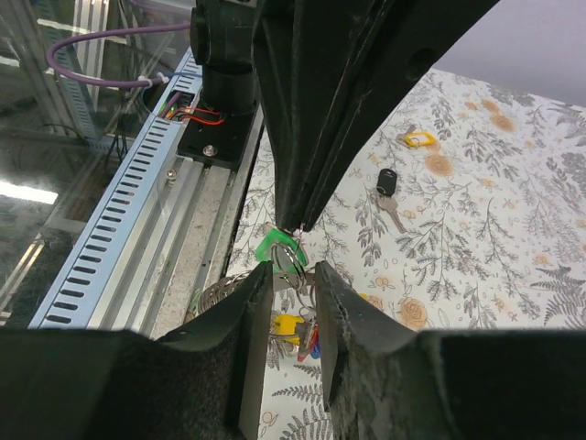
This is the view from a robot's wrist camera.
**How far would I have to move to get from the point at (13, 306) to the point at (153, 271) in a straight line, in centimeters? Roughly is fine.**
10

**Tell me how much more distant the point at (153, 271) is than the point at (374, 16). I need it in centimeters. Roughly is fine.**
22

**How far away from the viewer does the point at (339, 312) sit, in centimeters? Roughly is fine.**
9

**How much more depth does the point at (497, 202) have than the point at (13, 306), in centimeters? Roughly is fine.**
17

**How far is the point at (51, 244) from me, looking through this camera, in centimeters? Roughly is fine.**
31

